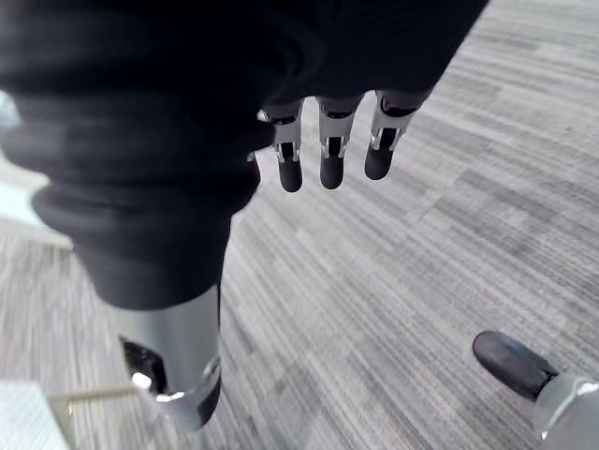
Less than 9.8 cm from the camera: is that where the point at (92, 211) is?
yes
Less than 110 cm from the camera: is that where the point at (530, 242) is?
yes
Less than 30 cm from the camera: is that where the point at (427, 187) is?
no
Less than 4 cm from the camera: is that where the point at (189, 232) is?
no
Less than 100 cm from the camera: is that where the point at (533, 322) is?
yes
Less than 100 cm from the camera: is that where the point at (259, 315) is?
yes
